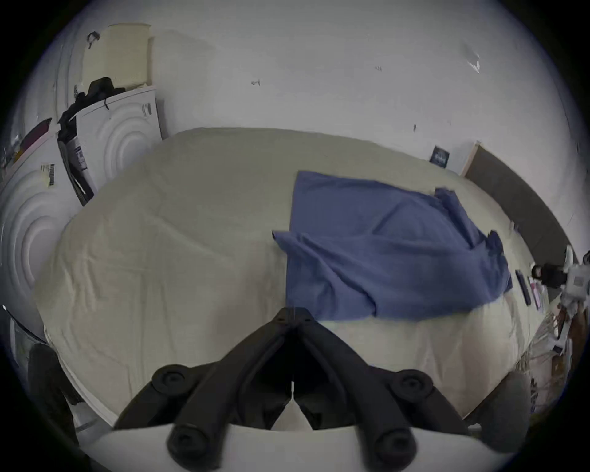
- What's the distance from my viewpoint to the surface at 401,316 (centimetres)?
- 19.8cm.
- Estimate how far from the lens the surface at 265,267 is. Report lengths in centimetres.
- 23.1cm.
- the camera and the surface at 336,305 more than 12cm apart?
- Yes.
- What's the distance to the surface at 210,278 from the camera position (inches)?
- 8.2in.
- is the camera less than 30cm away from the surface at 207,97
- No.
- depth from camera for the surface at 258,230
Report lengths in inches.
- 10.8in.
